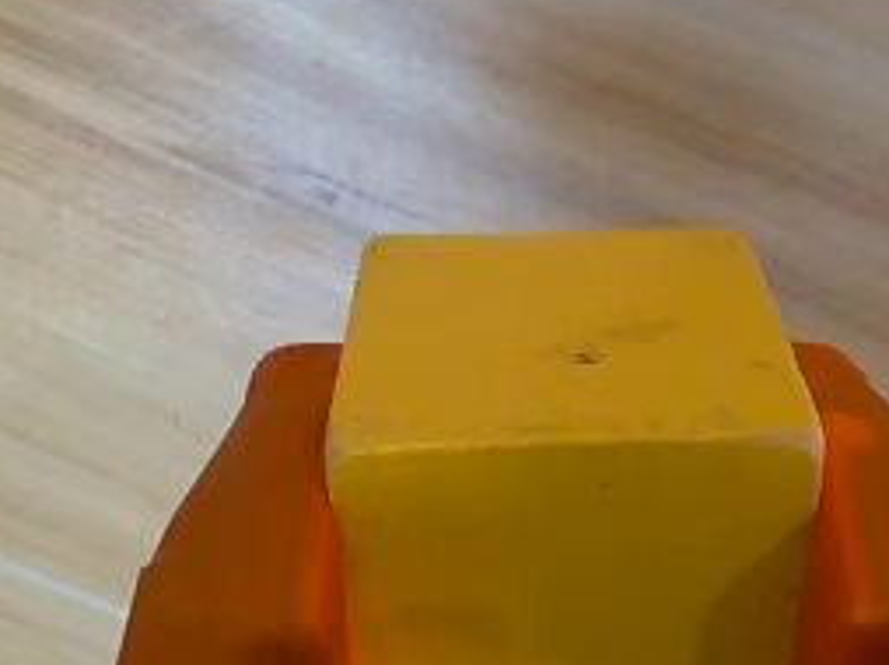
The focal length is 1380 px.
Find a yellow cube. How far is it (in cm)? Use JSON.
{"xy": [575, 425], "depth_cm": 11.6}
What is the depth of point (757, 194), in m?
0.249
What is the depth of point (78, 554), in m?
0.281
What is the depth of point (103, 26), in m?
0.246
